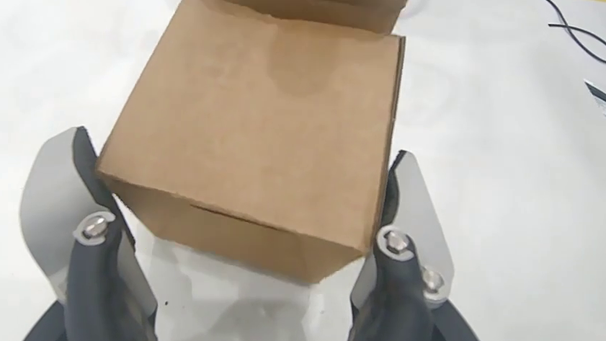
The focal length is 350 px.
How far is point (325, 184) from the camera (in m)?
0.10
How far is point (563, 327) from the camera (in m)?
0.15
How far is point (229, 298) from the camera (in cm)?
15.0
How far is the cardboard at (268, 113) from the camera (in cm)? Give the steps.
Physical size ≈ 8.2 cm
Edges: (138, 81), (389, 143)
Apparent size = √((389 − 138)² + (143 − 81)²) = 259 px
Distance = focal length × physical size ÷ apparent size = 350 × 8.2 ÷ 259 = 11.1 cm
